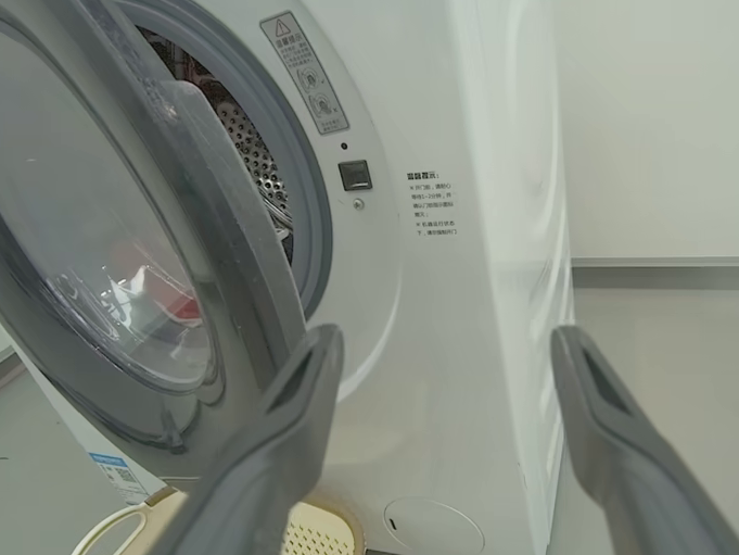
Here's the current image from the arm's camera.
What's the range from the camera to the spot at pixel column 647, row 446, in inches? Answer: 2.8
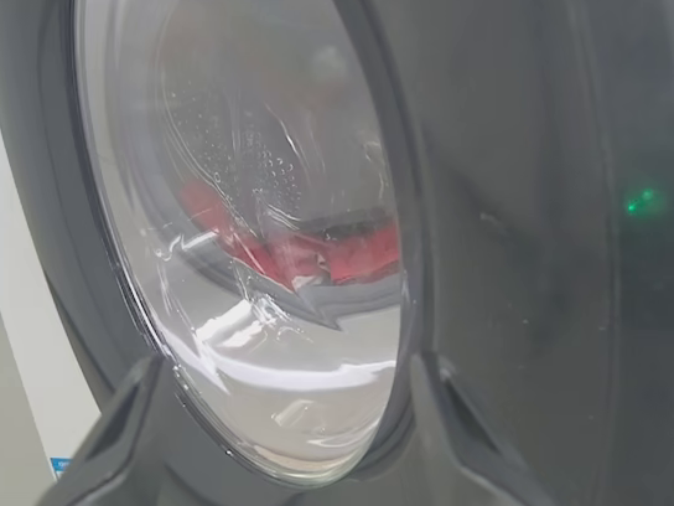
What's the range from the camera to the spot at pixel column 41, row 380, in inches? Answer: 20.3
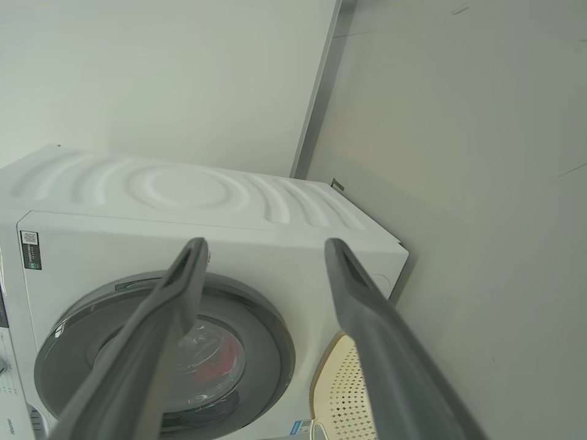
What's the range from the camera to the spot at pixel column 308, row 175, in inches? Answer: 43.9
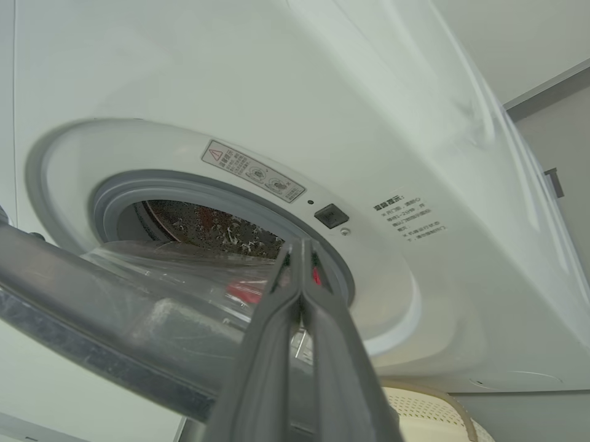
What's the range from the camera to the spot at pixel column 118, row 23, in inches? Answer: 5.1
